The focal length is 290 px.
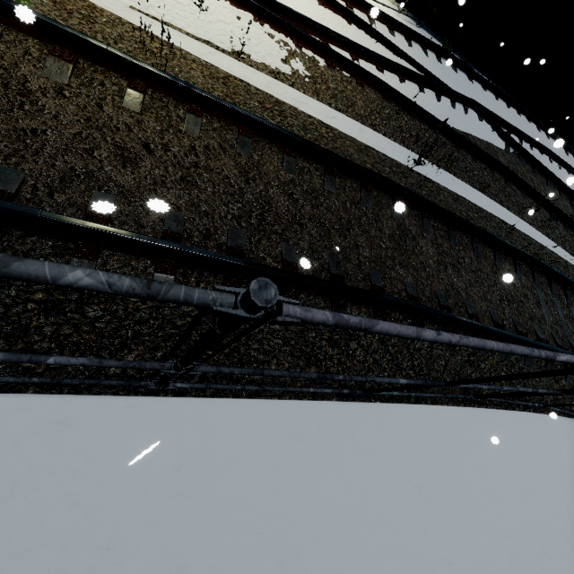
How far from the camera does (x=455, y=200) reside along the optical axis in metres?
6.09

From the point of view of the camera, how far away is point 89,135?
2.73 meters

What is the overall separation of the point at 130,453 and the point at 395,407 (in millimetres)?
2761

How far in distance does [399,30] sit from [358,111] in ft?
15.1

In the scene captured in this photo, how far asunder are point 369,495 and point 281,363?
1.58m

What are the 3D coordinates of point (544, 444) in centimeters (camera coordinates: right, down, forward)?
(407, 248, 453)

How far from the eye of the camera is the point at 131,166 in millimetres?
2818

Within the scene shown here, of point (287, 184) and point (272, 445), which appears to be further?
point (287, 184)

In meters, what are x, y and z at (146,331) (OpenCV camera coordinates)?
(-1.16, 0.37, 2.38)

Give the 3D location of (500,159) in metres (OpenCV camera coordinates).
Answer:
(6.22, -3.73, 8.38)

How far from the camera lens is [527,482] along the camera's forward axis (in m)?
4.00

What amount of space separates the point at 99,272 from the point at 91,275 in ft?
0.05

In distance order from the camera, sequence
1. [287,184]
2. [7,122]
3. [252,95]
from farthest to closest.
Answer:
[252,95] → [287,184] → [7,122]

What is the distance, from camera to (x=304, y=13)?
5777 mm

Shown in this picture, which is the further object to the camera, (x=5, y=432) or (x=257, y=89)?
(x=257, y=89)

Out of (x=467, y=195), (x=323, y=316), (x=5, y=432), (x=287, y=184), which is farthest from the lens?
(x=467, y=195)

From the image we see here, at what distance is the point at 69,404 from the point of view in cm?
205

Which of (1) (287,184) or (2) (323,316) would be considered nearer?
(2) (323,316)

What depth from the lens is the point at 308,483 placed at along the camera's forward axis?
8.60 feet

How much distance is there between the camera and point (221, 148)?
136 inches

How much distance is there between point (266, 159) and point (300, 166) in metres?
0.53

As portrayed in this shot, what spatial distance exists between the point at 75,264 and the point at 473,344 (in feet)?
8.69

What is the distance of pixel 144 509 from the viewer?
2027 millimetres
